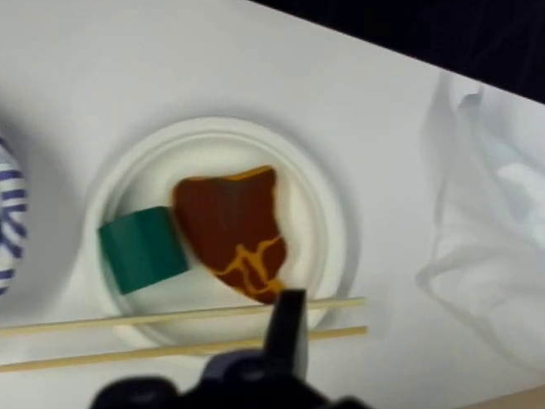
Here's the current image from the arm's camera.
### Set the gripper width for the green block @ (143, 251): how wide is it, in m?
About 0.043 meters.

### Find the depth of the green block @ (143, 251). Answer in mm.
About 339 millimeters.

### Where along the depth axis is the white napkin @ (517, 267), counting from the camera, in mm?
About 365 millimeters.

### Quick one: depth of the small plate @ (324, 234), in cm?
About 35.7 centimeters.

